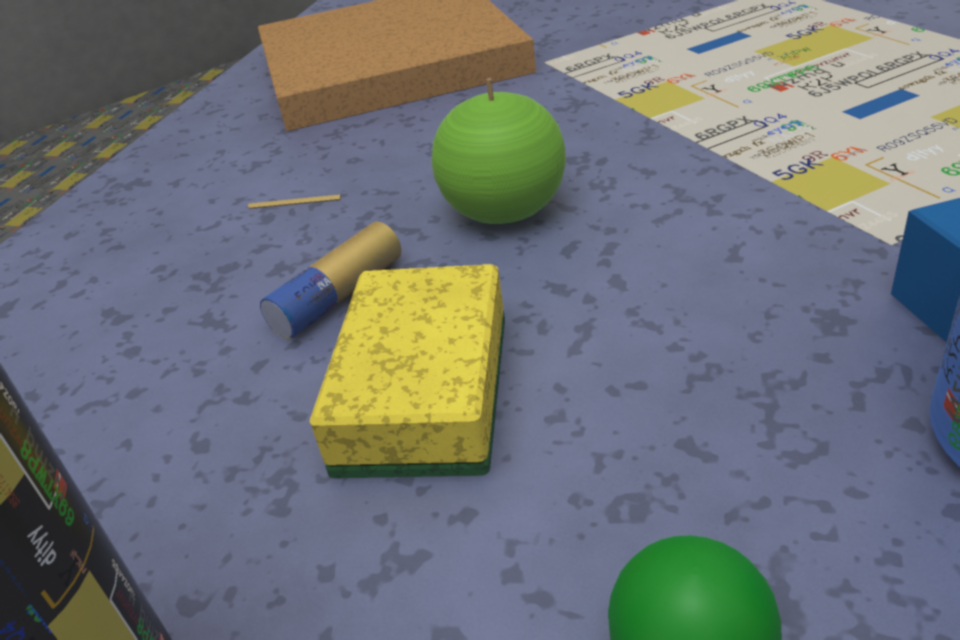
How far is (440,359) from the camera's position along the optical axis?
297 millimetres

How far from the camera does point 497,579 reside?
0.841ft

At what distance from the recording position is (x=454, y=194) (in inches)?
15.63

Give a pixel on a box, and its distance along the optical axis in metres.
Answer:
(389,56), 0.564 metres

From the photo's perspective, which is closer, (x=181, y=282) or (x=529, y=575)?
(x=529, y=575)

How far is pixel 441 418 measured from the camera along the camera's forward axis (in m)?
0.275

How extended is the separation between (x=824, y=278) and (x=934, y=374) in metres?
0.067

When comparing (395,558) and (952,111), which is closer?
(395,558)

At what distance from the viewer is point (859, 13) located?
0.585 metres

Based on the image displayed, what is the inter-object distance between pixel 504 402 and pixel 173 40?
3020mm

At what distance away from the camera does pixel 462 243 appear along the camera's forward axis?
1.350ft

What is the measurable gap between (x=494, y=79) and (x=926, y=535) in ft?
1.339

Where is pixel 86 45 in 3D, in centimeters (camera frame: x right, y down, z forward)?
(-130.7, -91.2, 278.3)

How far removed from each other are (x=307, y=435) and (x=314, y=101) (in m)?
0.292

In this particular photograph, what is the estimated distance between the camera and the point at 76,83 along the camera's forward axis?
2.813 m

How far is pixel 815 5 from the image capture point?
1.994ft

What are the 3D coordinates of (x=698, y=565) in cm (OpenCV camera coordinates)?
(5.3, 5.9, 20.2)

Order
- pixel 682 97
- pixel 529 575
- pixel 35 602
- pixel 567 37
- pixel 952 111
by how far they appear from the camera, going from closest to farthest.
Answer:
pixel 35 602, pixel 529 575, pixel 952 111, pixel 682 97, pixel 567 37
